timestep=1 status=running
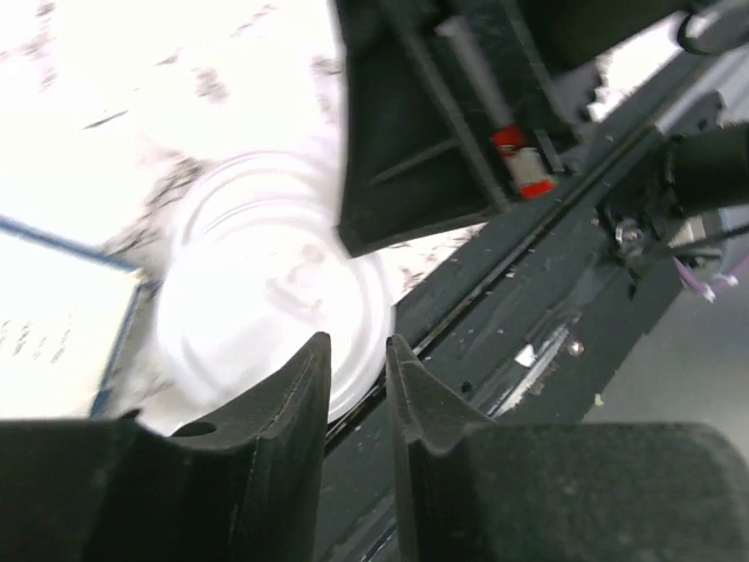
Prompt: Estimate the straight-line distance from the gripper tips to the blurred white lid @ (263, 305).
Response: 7.9 cm.

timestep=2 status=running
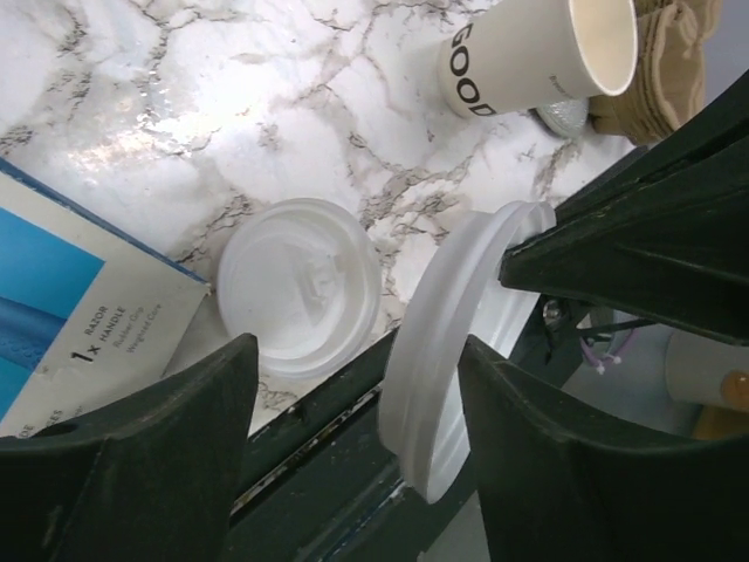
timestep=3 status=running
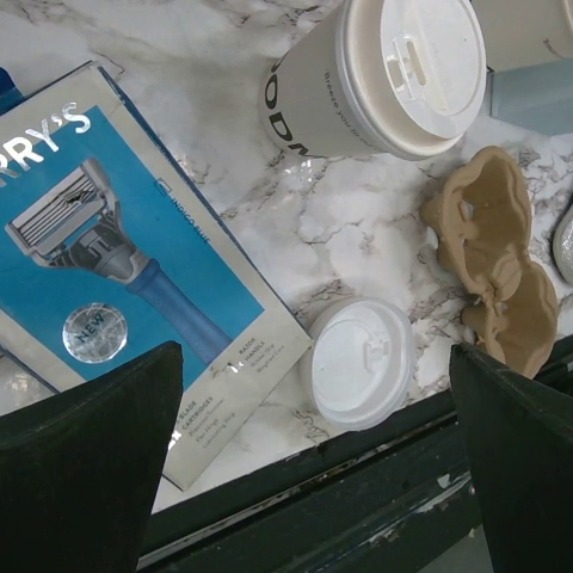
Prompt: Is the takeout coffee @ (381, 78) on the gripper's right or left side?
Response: Right.

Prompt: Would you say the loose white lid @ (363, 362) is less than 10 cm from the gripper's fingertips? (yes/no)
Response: No.

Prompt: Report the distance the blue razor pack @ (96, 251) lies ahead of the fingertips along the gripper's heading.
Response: 7.3 cm.

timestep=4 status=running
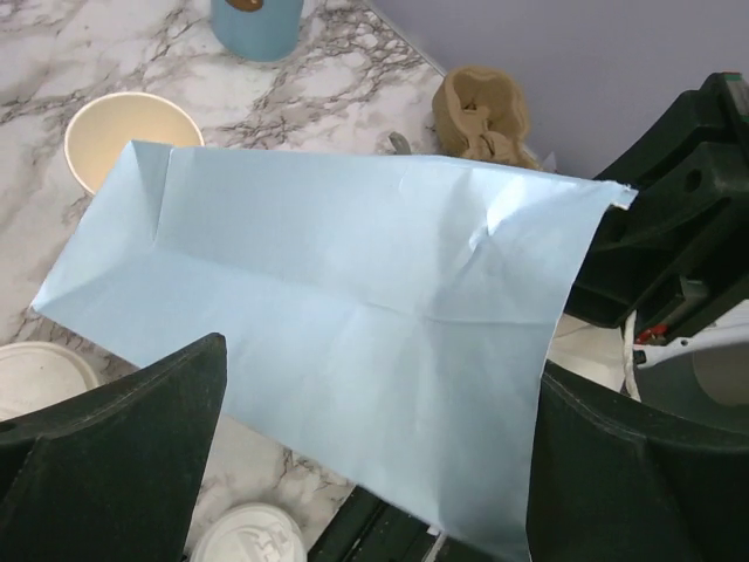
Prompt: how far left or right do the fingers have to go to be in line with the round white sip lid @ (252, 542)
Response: Left: 10.4 cm.

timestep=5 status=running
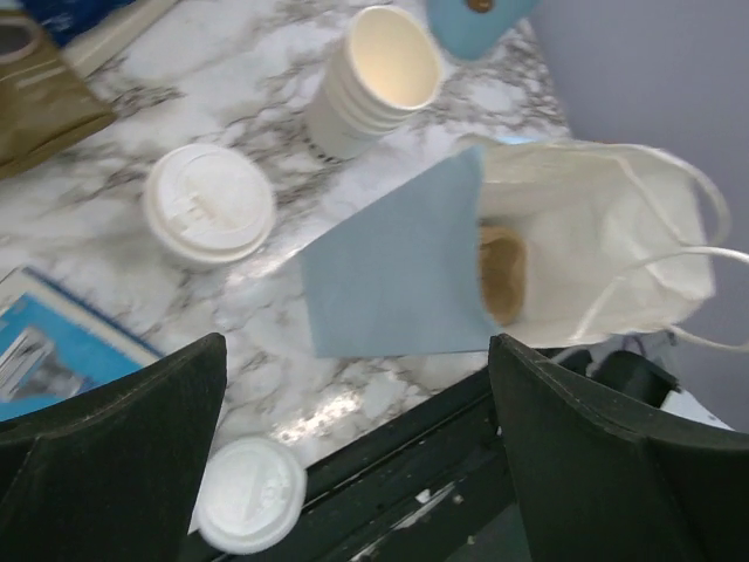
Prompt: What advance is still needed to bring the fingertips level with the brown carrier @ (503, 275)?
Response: 22.6 cm.

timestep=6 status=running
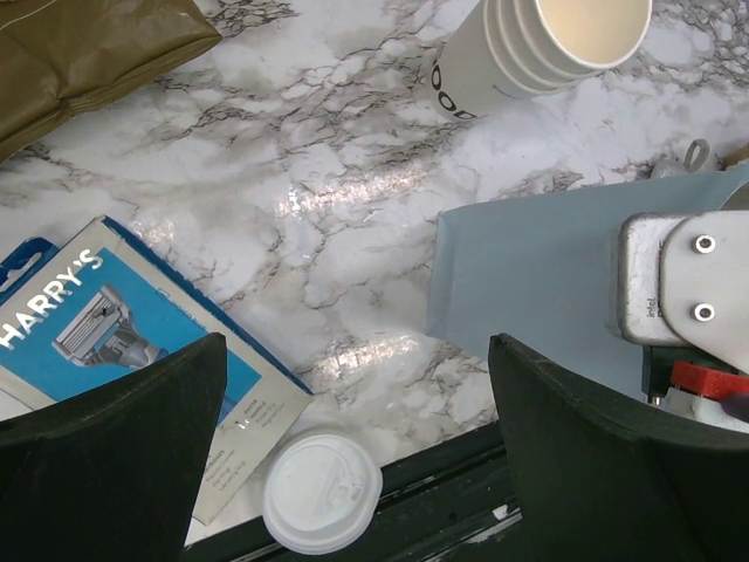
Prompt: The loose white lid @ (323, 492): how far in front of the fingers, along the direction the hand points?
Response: 2.5 cm.

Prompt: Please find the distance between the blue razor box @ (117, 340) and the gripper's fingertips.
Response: 21.7 cm.

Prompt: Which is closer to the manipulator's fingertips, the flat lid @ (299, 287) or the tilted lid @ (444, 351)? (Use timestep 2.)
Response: The tilted lid.

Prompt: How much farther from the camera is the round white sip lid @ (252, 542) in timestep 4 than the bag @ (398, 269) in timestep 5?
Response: 8.3 cm.

